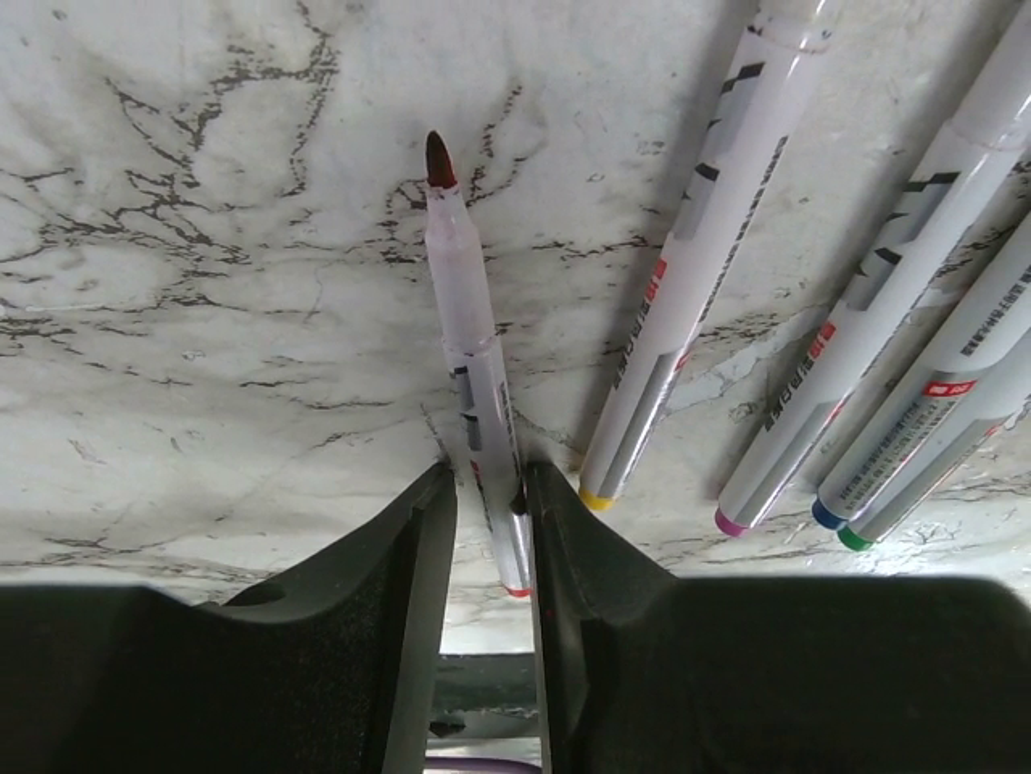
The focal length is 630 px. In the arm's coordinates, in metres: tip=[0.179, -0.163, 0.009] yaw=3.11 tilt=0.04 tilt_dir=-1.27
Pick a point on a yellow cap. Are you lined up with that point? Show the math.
Yellow cap: at (606, 500)
Spot straight below the gripper: (490, 474)
Offset right in the picture ≈ 0.026 m
Offset up in the picture ≈ 0.004 m
Picture right, in the arm's axes = (cos(yaw), sin(yaw)) = (cos(3.11), sin(3.11)) = (-1.000, 0.032)
Picture up, in the arm's axes = (-sin(yaw), cos(yaw)) = (-0.032, -1.000)
Move = offset right × picture right + offset up × picture up = 0.026 × (-1.000, 0.032) + 0.004 × (-0.032, -1.000) = (-0.026, -0.003) m
Target = tip + move = (0.179, -0.163) + (-0.026, -0.003) = (0.153, -0.166) m
Distance to move = √((-0.026)² + (-0.003)²) = 0.026 m
Lined up (within 0.02 m)? 0.026 ≥ 0.02, so no
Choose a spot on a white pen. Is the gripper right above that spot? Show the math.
White pen: at (972, 153)
Spot straight below the gripper: (490, 474)
Offset right in the picture ≈ 0.064 m
Offset up in the picture ≈ 0.085 m
Picture right, in the arm's axes = (cos(yaw), sin(yaw)) = (cos(3.11), sin(3.11)) = (-1.000, 0.032)
Picture up, in the arm's axes = (-sin(yaw), cos(yaw)) = (-0.032, -1.000)
Move = offset right × picture right + offset up × picture up = 0.064 × (-1.000, 0.032) + 0.085 × (-0.032, -1.000) = (-0.067, -0.083) m
Target = tip + move = (0.179, -0.163) + (-0.067, -0.083) = (0.112, -0.246) m
Distance to move = √((-0.067)² + (-0.083)²) = 0.107 m
Lined up (within 0.02 m)? 0.107 ≥ 0.02, so no
